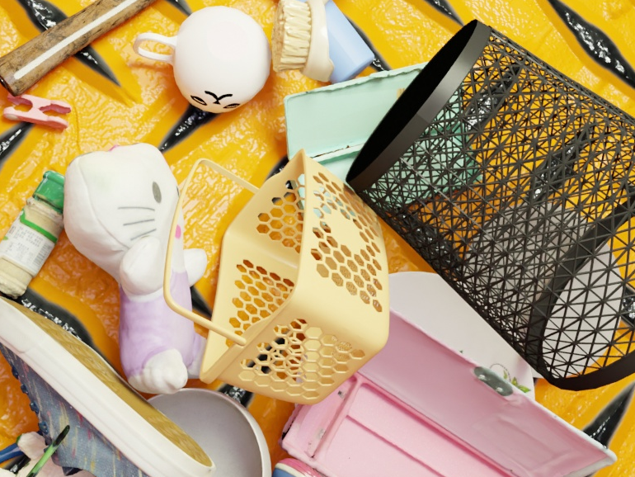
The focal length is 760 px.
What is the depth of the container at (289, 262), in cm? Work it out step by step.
Endpoints: (299, 150), (297, 404)
True size ≈ 20.1 cm
Apparent size = √((299 − 297)² + (404 − 150)²) = 254 px
Depth = focal length × true size / apparent size = 760 × 20.1 / 254 = 60.1 cm
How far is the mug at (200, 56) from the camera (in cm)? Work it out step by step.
Endpoints: (144, 32), (229, 111)
True size ≈ 10.4 cm
Apparent size = √((229 − 144)² + (111 − 32)²) = 116 px
Depth = focal length × true size / apparent size = 760 × 10.4 / 116 = 68.1 cm
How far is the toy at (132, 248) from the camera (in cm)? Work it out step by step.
Endpoints: (91, 151), (184, 386)
True size ≈ 20.8 cm
Apparent size = √((184 − 91)² + (386 − 151)²) = 253 px
Depth = focal length × true size / apparent size = 760 × 20.8 / 253 = 62.5 cm
